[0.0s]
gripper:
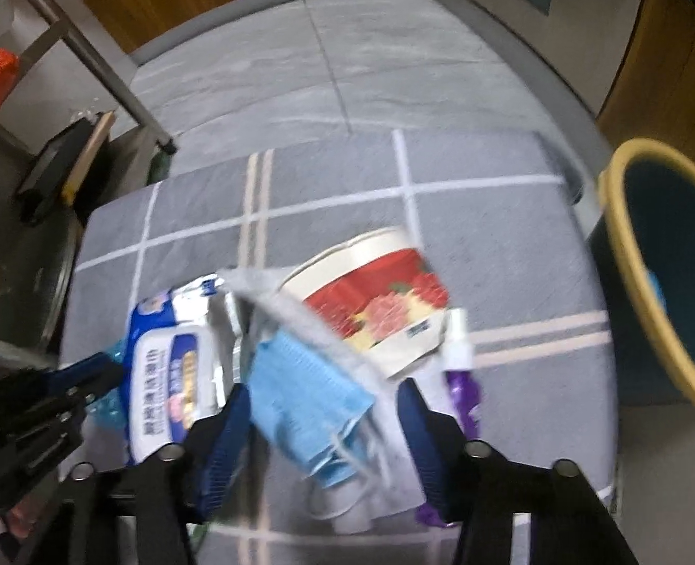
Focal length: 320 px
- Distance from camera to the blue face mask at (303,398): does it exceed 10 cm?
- yes
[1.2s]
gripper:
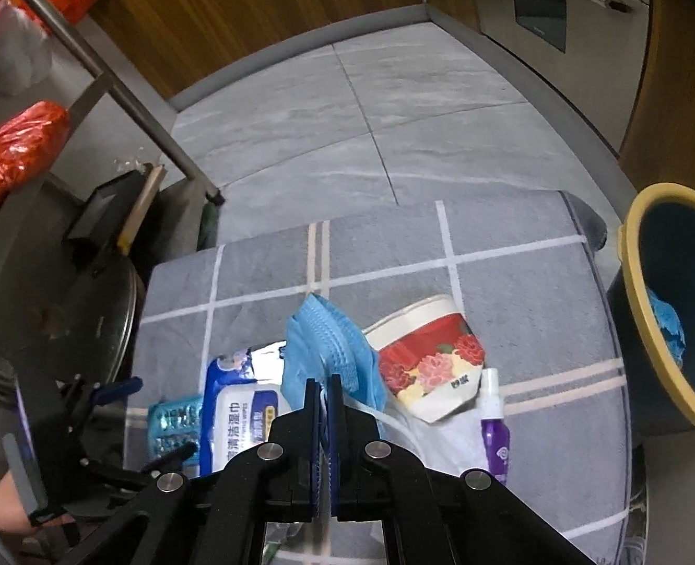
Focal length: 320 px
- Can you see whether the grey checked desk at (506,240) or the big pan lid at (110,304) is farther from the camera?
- It's the big pan lid.
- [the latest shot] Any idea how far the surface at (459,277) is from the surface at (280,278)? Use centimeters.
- Somewhere around 17 cm.
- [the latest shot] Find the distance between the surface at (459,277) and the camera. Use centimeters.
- I'd say 26 cm.
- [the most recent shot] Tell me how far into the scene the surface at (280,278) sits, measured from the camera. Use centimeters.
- Roughly 31 cm from the viewpoint.
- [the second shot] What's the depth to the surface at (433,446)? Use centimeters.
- The surface at (433,446) sits about 17 cm away.
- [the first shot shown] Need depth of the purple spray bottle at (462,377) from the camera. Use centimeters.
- The camera is 16 cm from the purple spray bottle at (462,377).
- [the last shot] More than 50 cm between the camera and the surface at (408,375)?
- no
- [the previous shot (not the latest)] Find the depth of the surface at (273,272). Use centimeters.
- It's about 21 cm away.
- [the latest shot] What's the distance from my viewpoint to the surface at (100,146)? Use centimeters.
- It's about 74 cm away.
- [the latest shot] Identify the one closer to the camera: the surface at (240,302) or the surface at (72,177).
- The nearer one is the surface at (240,302).
